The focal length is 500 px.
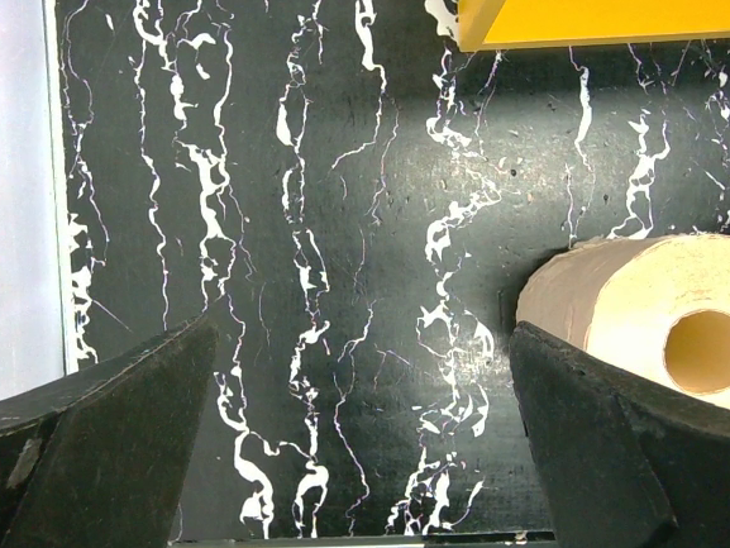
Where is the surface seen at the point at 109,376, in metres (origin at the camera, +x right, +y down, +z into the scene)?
(-0.050, 0.020, 0.097)

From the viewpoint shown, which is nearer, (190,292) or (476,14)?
(476,14)

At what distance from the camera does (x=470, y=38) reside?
0.300m

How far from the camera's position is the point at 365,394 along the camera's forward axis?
13.26 inches

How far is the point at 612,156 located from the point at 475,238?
106mm

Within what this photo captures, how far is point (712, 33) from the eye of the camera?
0.310 m

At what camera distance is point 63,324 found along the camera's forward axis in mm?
336

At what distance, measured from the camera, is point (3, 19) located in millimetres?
321

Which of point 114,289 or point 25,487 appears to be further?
point 114,289

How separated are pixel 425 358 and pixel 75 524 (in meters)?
0.269

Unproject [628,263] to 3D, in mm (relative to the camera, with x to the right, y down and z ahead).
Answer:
(120, -5, 223)

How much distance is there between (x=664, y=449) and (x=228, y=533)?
34.4 cm

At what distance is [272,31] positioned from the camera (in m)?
0.321

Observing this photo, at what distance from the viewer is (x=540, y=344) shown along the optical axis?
12.4 centimetres

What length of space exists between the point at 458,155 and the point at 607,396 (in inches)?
10.11

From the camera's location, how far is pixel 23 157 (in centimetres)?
32.8

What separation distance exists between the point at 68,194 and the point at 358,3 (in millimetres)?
230

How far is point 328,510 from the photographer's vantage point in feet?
1.125

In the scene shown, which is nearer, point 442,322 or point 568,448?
point 568,448

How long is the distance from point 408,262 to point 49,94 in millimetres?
263

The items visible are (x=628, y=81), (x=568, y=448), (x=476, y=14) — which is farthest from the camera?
(x=628, y=81)

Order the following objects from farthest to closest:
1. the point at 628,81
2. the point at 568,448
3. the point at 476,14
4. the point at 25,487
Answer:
the point at 628,81, the point at 476,14, the point at 568,448, the point at 25,487

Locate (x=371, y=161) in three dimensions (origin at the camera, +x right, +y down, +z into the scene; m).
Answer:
(0.004, -0.074, 0.326)
